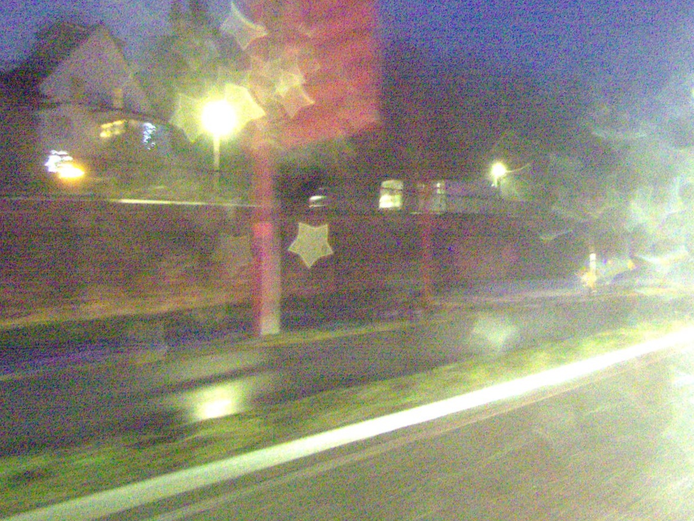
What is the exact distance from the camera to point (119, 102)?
4113 cm

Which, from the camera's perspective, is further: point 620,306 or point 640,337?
point 620,306

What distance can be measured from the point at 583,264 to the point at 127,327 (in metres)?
34.7

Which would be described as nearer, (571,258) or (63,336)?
(63,336)

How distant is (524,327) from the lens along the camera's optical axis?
382 inches

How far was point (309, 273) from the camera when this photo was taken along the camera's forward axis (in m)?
19.3

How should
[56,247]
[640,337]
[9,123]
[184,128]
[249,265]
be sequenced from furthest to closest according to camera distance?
1. [184,128]
2. [9,123]
3. [249,265]
4. [56,247]
5. [640,337]

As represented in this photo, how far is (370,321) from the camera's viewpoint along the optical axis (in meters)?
11.0

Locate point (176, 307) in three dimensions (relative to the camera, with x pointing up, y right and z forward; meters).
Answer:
(-1.13, -4.33, 14.78)

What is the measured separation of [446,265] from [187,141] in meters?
18.7

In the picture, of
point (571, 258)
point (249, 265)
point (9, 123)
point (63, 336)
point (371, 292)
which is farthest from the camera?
point (571, 258)

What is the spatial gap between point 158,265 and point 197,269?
1263 millimetres

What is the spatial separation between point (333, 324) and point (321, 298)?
22.9 ft

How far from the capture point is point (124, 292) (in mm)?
13561

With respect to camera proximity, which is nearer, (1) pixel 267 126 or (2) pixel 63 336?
(1) pixel 267 126

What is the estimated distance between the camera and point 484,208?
33073 millimetres

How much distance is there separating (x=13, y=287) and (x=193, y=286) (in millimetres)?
4640

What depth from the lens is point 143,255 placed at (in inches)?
556

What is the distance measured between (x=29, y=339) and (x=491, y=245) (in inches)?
1053

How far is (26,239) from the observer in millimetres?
11757

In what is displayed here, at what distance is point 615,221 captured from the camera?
44005 mm

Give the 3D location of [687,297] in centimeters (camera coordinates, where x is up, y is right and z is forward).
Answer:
(-89, 853, 1485)

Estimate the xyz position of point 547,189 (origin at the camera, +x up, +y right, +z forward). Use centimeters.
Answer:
(504, 1477, 4323)
